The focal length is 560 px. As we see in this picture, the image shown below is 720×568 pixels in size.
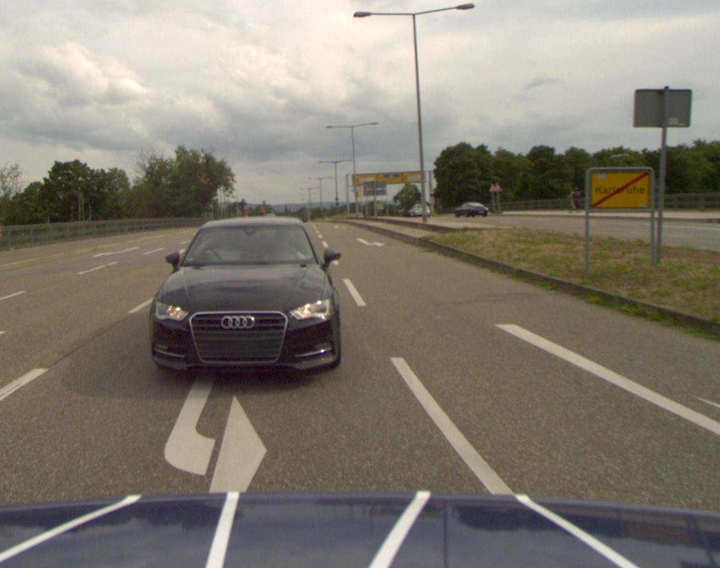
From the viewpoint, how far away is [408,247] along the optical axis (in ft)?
65.5

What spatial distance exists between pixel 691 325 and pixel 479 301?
9.79 feet

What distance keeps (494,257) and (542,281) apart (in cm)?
354

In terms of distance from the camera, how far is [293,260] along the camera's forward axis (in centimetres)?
703

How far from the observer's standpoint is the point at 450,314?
8.66 m

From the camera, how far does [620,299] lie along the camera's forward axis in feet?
29.9

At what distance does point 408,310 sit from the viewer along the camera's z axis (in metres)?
8.96

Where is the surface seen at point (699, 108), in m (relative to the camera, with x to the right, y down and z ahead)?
(5.03, -2.76, 9.78)

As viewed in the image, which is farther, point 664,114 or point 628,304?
point 664,114

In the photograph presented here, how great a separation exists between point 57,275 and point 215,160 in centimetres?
5602

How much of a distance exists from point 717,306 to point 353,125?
5641 centimetres

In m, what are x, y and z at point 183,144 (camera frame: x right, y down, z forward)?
(-22.41, -17.45, 66.47)

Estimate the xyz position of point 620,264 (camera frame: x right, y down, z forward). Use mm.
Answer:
(4616, -459, 11888)

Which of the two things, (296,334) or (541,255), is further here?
(541,255)

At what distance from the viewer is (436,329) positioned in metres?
7.67

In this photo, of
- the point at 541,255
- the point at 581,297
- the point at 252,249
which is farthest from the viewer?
the point at 541,255

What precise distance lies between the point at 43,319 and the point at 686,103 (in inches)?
423

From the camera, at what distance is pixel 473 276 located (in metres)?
12.8

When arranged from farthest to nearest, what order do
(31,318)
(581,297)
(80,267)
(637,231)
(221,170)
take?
1. (221,170)
2. (637,231)
3. (80,267)
4. (581,297)
5. (31,318)

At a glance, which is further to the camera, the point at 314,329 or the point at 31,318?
the point at 31,318

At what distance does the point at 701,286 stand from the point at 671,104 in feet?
9.18

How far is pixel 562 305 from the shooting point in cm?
975

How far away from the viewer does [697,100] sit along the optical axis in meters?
10.00
